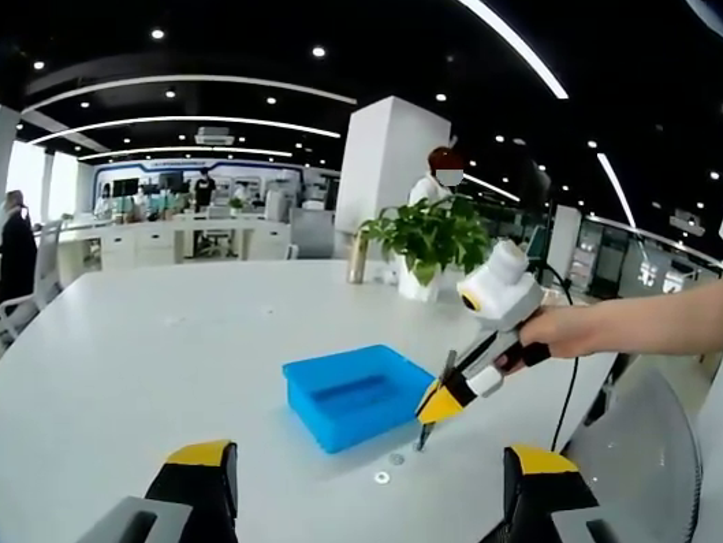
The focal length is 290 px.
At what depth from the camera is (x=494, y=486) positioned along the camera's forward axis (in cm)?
22.3

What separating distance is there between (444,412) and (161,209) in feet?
18.69

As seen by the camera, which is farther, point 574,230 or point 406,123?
point 574,230

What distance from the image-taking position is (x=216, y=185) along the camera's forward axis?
193.25 inches

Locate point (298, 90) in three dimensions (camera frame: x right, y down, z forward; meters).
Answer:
(-0.875, -2.512, 3.349)

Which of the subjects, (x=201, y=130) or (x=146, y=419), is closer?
(x=146, y=419)

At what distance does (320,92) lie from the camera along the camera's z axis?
3306 mm

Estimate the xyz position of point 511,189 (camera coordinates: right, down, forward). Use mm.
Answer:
(2764, -1613, 4727)

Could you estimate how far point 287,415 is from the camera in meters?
0.32

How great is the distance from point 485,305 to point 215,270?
3.142 feet

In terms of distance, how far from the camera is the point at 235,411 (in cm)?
30.8

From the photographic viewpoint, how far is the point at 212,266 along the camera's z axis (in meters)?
1.01

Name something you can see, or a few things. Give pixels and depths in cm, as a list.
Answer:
- washer (397,460): 26.5 cm
- thin tweezers (424,434): 29.3 cm

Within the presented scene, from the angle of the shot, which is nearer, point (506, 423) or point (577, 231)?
point (506, 423)

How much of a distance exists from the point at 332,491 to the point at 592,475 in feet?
1.07

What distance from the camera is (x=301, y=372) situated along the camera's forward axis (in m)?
0.35

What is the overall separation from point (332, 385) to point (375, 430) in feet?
0.35

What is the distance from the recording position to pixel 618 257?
151.08 inches
